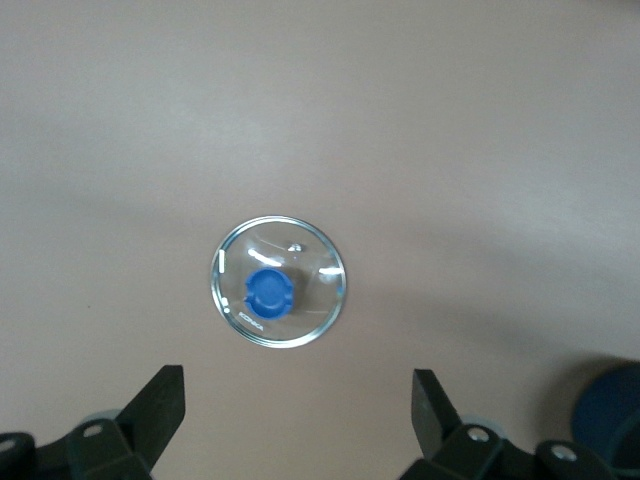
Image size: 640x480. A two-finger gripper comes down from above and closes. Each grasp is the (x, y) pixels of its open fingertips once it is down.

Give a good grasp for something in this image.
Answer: [[247, 266], [300, 308]]

